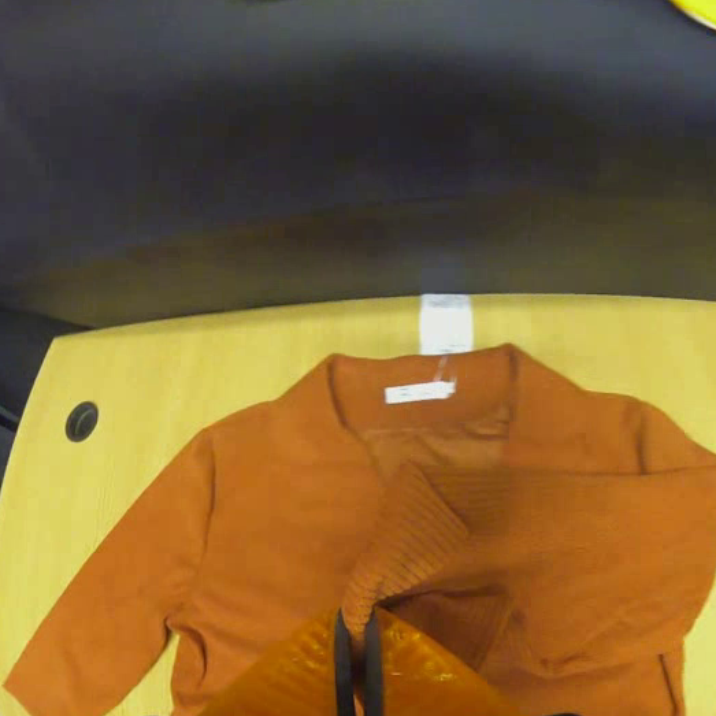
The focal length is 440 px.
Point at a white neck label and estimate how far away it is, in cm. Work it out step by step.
Location: (420, 392)
Edge pixels: (383, 395), (454, 387)
Size in pixels = √((454 - 383)² + (395 - 387)²) = 71 px
Actual size ≈ 6.2 cm
Distance = focal length × actual size / size in pixels = 440 × 6.2 / 71 = 38.4 cm
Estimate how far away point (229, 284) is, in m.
0.392
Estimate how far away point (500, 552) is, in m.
0.285
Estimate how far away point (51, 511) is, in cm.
41.2
